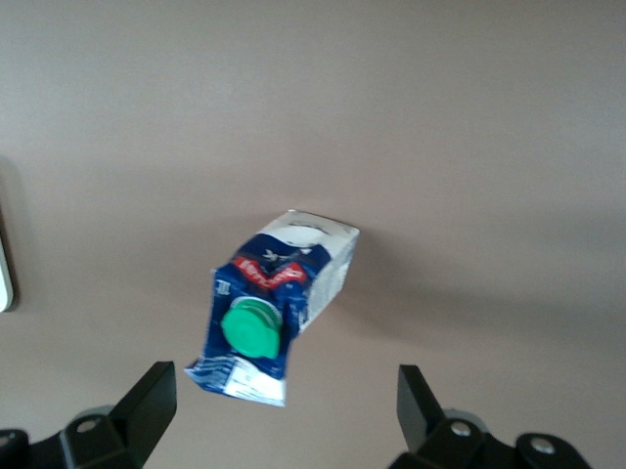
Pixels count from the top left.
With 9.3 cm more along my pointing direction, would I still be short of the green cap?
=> No
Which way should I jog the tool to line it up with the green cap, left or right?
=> Left
